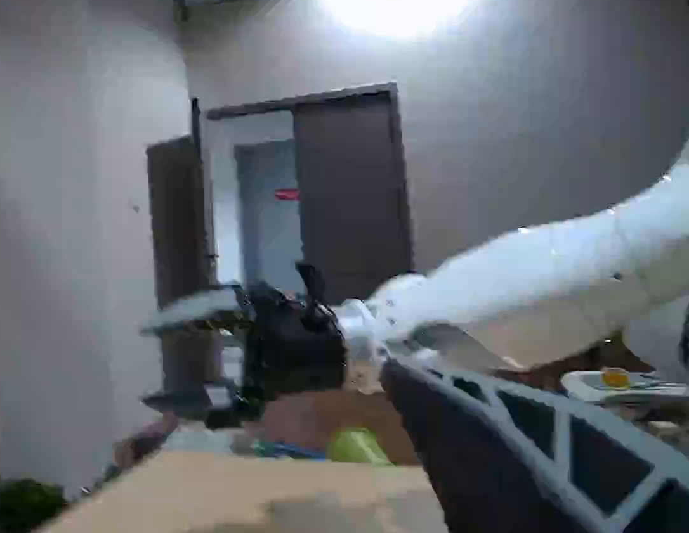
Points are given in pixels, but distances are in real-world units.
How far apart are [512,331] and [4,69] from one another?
7.775 feet

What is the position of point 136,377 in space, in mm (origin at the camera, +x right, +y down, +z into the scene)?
(-1139, 659, 3426)

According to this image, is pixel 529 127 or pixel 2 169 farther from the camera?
pixel 529 127

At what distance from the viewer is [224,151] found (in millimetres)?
5599

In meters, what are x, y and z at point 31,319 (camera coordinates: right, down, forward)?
(-1.223, 0.238, 2.302)

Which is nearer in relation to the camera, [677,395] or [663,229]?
[663,229]

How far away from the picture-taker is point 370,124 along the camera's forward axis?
14.323 ft

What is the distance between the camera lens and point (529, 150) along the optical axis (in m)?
4.217

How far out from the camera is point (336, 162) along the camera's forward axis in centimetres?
442.9

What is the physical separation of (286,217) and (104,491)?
18.058 ft

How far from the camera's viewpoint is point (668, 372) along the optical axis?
2.448m

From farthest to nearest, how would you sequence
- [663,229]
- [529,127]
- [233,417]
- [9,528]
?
[529,127], [9,528], [233,417], [663,229]

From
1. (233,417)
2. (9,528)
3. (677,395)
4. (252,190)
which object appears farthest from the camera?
(252,190)

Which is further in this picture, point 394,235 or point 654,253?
point 394,235

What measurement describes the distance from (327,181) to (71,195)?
214.5cm

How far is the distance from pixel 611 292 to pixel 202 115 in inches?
169.62

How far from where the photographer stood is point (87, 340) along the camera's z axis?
2.719 metres

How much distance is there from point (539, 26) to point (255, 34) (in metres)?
1.954

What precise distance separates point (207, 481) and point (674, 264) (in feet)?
1.781

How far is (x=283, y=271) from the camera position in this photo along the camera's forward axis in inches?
239.91

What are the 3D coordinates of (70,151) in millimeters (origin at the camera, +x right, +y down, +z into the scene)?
(-1235, -517, 2646)

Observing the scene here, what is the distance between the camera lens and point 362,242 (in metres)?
4.406

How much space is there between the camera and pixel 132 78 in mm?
3654
